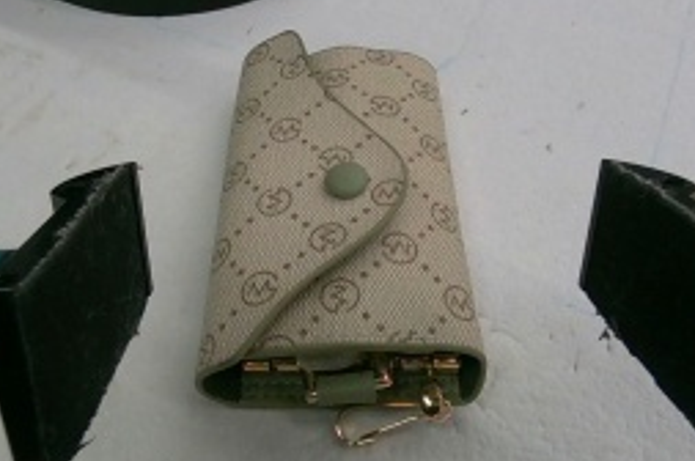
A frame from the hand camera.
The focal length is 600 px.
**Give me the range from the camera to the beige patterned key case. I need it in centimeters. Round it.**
12

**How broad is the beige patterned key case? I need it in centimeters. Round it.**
6

